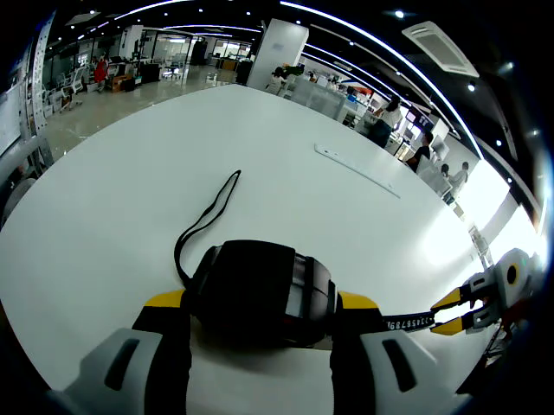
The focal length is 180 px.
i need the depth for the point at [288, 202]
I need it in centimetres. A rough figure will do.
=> I'd say 25 cm.
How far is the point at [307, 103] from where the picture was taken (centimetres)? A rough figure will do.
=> Looks like 133 cm.
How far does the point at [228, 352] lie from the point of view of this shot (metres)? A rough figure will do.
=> About 0.11 m.
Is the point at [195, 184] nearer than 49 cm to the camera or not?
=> yes
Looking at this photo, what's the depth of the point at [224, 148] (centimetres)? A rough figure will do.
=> Roughly 30 cm.
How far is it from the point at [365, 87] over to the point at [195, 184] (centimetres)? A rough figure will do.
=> approx 687 cm
